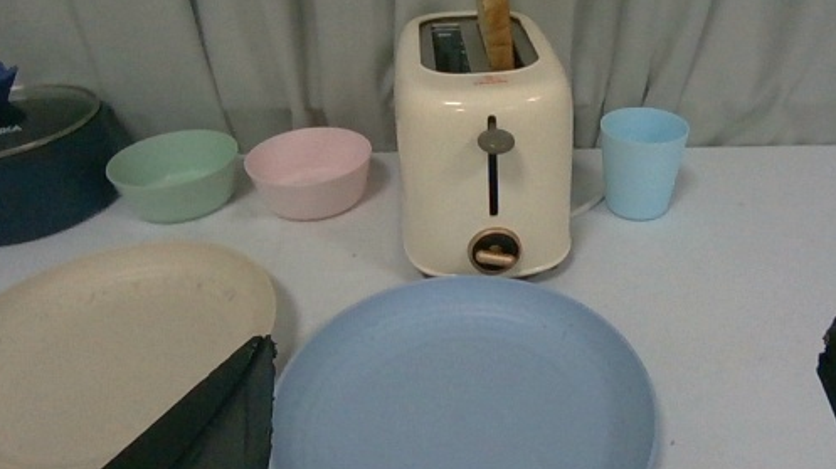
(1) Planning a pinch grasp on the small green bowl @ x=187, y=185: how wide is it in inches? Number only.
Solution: 4.1
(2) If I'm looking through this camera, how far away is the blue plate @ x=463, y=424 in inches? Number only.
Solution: 16.0
